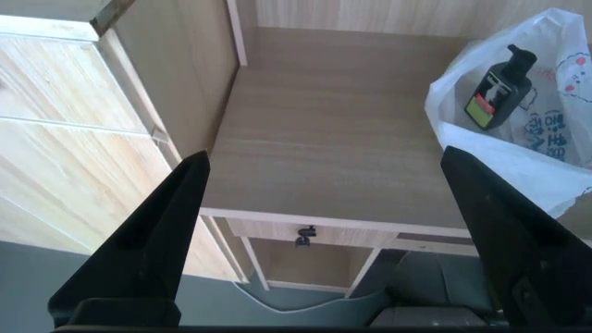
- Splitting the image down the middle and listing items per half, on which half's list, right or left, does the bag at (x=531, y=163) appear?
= right
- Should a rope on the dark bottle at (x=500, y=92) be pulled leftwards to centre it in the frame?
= yes
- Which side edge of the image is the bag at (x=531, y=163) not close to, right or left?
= left
